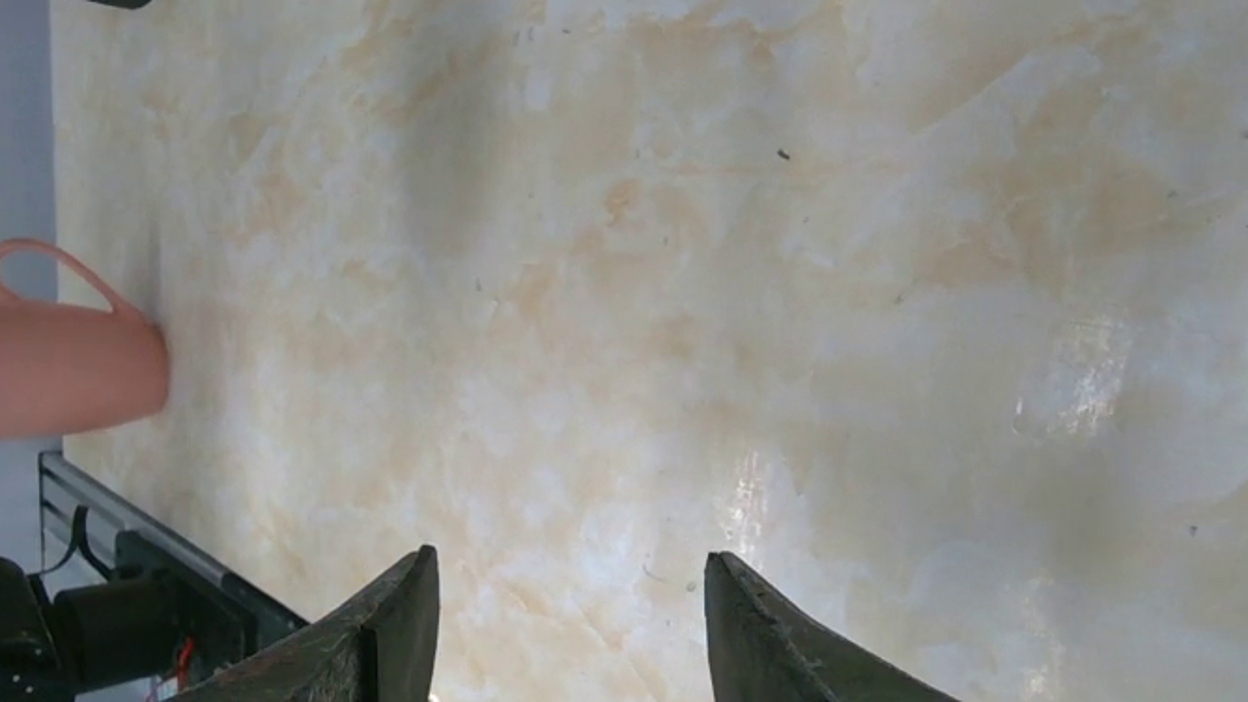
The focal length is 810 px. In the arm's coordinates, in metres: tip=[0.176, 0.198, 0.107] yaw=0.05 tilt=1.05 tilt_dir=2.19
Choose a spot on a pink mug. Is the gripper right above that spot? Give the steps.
Pink mug: at (55, 368)
Going straight down, the gripper lands at: (818, 517)
Error right in the image ~ -0.425 m
Error up in the image ~ 0.050 m
Image right, in the arm's axes = (cos(yaw), sin(yaw)) = (cos(0.05), sin(0.05)) = (0.999, 0.050)
Image up, in the arm's axes = (-sin(yaw), cos(yaw)) = (-0.050, 0.999)
Move = error right * image right + error up * image up = -0.425 * (0.999, 0.050) + 0.050 * (-0.050, 0.999) = (-0.427, 0.029) m
Goal = tip + move = (0.176, 0.198) + (-0.427, 0.029) = (-0.251, 0.227) m
Distance to move = sqrt((-0.427)**2 + 0.029**2) = 0.428 m
Lined up (within 0.02 m)? 0.428 >= 0.02, so no
